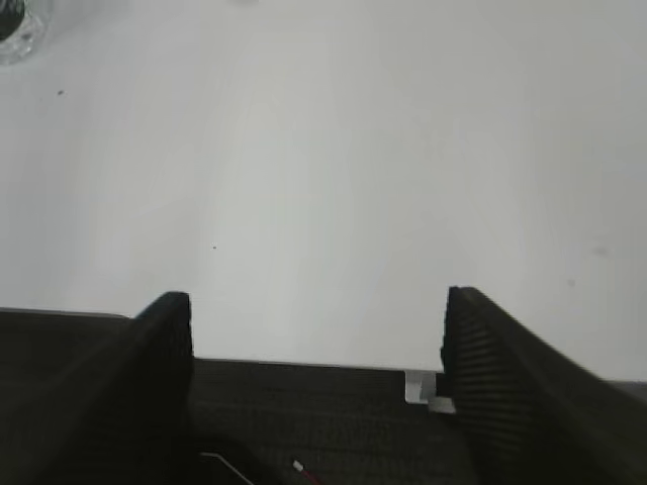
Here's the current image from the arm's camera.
The bottle within 30 centimetres of the fingers' ends? (yes/no) no
